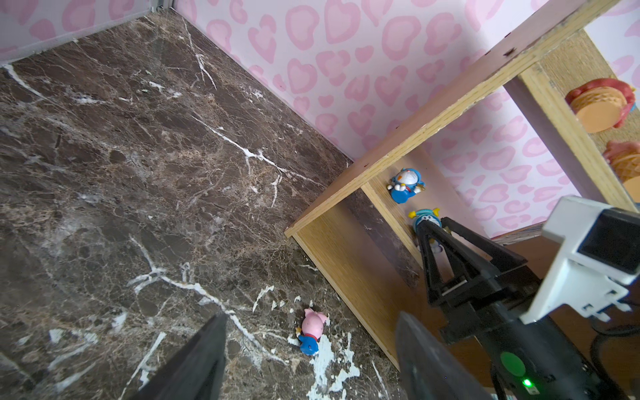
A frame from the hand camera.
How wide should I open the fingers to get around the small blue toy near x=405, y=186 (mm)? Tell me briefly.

About 31 millimeters.

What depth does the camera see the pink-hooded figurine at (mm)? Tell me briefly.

Roughly 309 millimeters.

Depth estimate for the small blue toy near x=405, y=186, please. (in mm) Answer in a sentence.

The depth is 266 millimeters.

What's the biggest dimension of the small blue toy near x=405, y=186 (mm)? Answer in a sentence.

It's 45 millimeters long.

